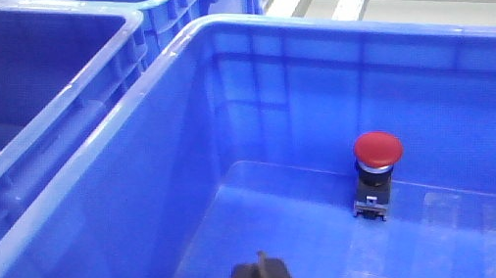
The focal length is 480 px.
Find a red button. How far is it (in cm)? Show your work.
Location: (377, 148)
Endpoints: (354, 150), (403, 150)
Size in pixels = 403 - 354 = 49 px
Actual size ≈ 3.6 cm
Distance from the camera = focal length * actual size / size in pixels = 480 * 3.6 / 49 = 35.3 cm
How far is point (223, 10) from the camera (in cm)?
53.0
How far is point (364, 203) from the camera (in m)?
0.397
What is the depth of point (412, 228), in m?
0.396
